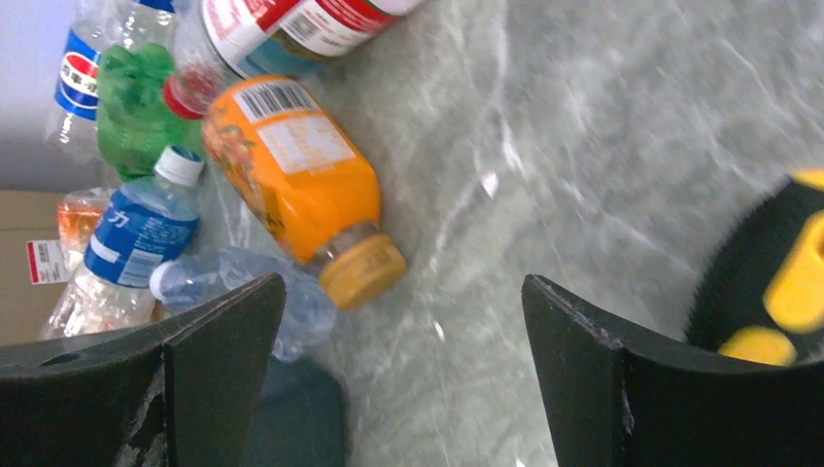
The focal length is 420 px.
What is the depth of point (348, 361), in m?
0.247
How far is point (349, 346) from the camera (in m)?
0.246
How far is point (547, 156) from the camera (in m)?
0.167
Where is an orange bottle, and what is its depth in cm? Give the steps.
Pixel: (298, 172)
Endpoints: (264, 225), (357, 149)
Apparent span = sqrt((357 - 264)^2 + (225 - 149)^2) = 120 px
Actual span: about 5.8 cm
Distance from the camera = focal length * actual span / apparent span = 420 * 5.8 / 120 = 20.3 cm
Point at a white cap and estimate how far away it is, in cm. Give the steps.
Pixel: (179, 165)
Endpoints: (172, 181), (186, 150)
Apparent span = sqrt((186 - 172)^2 + (181 - 150)^2) = 34 px
Actual span: about 2.8 cm
Distance from the camera = focal length * actual span / apparent span = 420 * 2.8 / 34 = 34.6 cm
